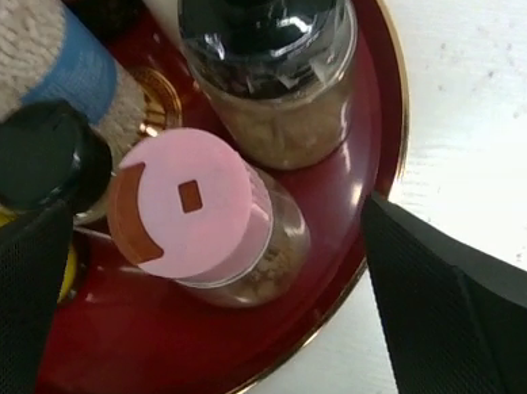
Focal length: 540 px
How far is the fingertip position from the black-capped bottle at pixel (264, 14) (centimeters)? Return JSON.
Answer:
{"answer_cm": 6.2}
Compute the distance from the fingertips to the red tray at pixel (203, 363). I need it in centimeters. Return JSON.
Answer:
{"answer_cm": 13.4}
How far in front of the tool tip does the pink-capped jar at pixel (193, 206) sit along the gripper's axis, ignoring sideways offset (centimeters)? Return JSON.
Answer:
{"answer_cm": 0.8}
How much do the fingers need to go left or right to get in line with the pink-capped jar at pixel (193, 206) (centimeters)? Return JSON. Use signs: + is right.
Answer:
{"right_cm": -0.7}
